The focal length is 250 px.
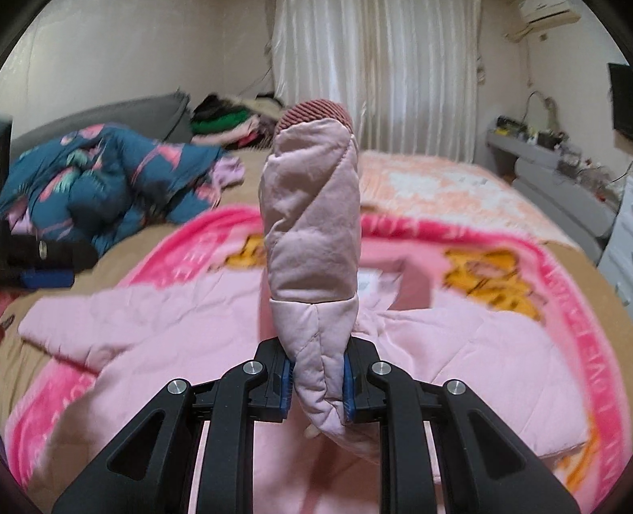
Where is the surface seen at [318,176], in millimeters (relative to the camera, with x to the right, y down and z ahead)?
(1, -27, 80)

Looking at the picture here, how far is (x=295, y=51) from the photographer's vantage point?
1850mm

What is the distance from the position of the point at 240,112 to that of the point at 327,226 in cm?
210.7

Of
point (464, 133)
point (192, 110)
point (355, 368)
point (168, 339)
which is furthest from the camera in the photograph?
point (464, 133)

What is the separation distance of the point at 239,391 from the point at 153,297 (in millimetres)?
340

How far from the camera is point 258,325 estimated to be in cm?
28.0

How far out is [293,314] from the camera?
0.078 metres

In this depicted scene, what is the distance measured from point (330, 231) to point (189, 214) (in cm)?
67.3

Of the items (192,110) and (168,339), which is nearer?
(168,339)

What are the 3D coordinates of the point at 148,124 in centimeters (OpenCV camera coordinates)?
(-115.6, -91.8, 123.3)

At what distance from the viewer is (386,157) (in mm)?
1234

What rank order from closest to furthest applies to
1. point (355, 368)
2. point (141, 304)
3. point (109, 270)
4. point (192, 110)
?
point (355, 368) → point (141, 304) → point (109, 270) → point (192, 110)

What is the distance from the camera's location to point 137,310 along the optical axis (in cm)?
29.0

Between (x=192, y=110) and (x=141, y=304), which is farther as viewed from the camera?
(x=192, y=110)

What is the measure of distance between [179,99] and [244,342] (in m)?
2.092

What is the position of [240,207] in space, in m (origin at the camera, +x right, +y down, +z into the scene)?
(-0.196, -0.128, 0.611)

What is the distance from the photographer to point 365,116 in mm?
2106

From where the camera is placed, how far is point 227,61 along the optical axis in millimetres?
1997

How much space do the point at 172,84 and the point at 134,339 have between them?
7.468 ft

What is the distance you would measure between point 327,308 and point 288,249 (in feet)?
0.075

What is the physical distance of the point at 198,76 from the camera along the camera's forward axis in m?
1.746

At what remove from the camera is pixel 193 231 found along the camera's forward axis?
1.741 feet
